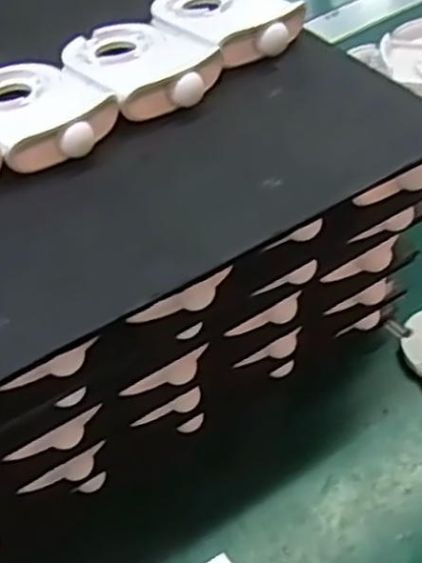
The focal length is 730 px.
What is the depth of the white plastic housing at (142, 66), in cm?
35.9
